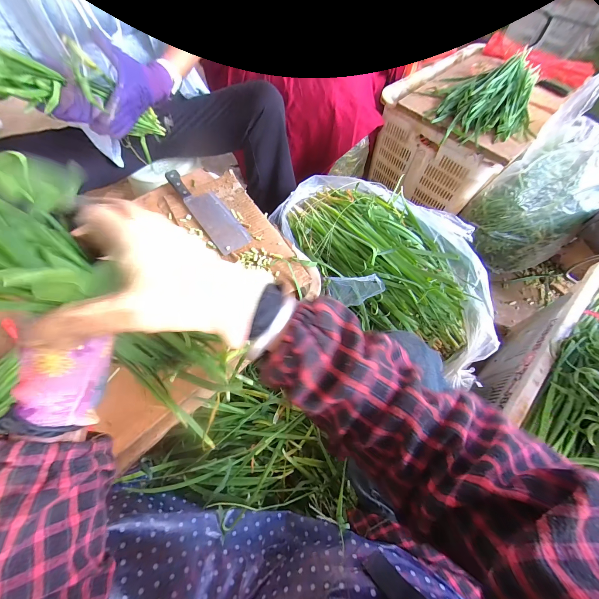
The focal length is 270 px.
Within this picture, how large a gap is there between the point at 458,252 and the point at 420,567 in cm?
55.0

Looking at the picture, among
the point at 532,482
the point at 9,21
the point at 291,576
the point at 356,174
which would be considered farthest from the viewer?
the point at 356,174

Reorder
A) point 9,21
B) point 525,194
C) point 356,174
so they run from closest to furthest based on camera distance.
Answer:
point 9,21, point 525,194, point 356,174

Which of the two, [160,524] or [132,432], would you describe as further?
[132,432]

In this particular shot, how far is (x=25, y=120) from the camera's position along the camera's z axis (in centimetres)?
141.5

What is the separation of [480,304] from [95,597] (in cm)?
63.5

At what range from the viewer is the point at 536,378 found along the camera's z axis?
480 mm

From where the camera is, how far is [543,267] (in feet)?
3.03

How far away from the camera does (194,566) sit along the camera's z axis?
0.33m

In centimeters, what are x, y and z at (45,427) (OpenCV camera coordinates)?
(-16.3, 8.2, 17.2)

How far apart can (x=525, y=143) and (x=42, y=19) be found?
43.52 inches

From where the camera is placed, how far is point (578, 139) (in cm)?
68.8

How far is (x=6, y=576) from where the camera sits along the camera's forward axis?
15.0cm

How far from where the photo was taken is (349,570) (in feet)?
0.95

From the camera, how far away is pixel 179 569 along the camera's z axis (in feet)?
1.05

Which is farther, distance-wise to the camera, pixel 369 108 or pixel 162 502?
pixel 369 108

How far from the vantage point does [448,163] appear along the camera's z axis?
32.02 inches

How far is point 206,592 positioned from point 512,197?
1.11m

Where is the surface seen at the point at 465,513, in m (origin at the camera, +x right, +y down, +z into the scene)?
(0.105, 0.135, 0.170)

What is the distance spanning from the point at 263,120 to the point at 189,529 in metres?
0.82

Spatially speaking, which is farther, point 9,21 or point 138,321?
point 9,21

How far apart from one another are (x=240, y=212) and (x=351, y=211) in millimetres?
269

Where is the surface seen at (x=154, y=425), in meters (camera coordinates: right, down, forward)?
(-0.221, 0.192, 0.409)
